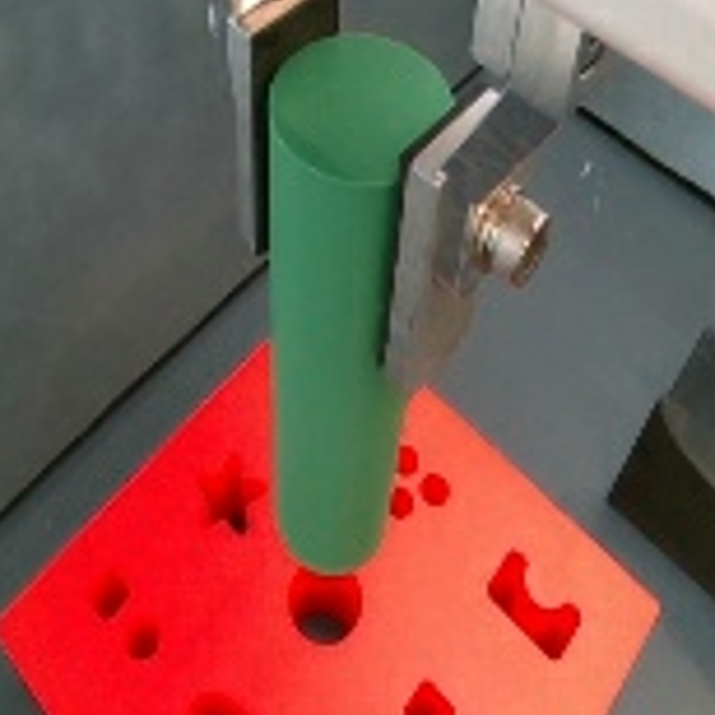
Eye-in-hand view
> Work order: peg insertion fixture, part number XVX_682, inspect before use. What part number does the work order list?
XVX_682
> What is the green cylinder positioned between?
Two metal gripper fingers
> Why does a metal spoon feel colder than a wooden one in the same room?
Metal conducts heat away from your hand faster than wood does.
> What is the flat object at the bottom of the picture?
It is a red board with holes of different shapes cut into it.
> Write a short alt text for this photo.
A gripper holds a green cylinder above a red board with variously shaped holes.
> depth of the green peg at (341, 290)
~5.2 inches.
